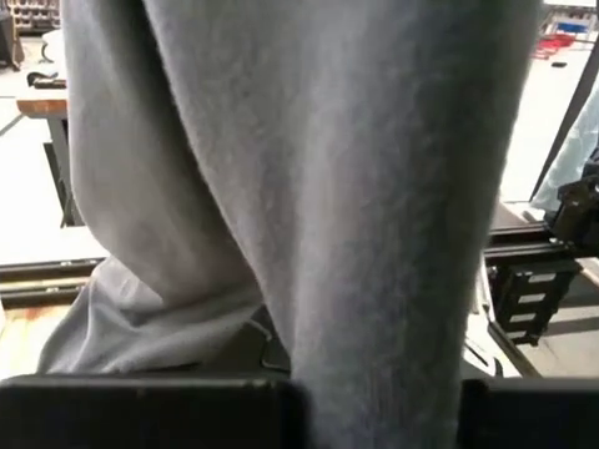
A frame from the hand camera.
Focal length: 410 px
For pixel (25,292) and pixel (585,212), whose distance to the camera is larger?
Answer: pixel (585,212)
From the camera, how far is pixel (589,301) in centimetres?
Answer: approximately 201.7 cm
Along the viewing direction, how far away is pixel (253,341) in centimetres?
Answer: approximately 6.8 cm
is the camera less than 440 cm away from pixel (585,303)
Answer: yes
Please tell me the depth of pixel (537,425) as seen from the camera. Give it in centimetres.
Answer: approximately 3.6 cm
